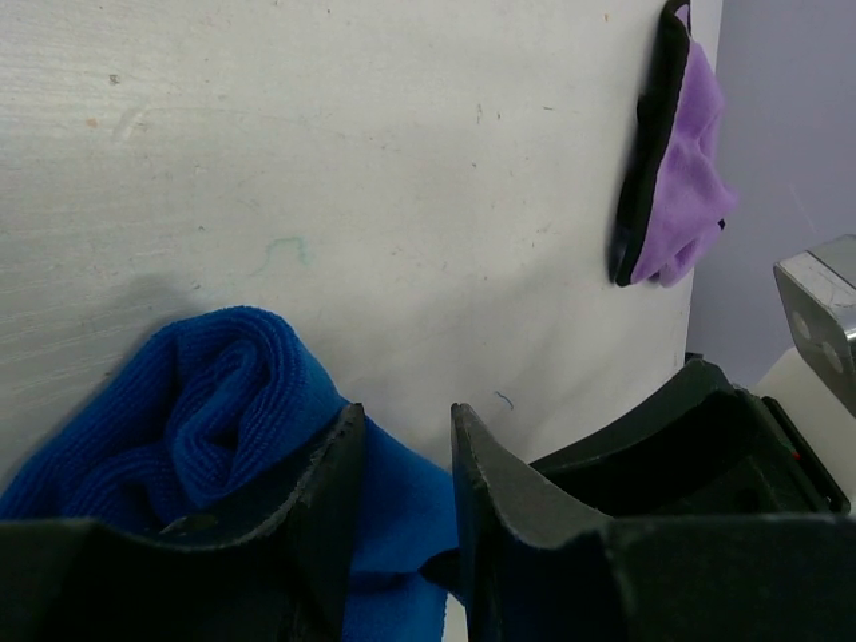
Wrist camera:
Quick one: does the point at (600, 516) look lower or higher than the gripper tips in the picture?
lower
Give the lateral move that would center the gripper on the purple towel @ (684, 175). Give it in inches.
right by 7.0
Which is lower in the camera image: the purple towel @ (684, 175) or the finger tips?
the finger tips
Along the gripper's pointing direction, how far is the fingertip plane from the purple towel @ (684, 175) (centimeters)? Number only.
23.0
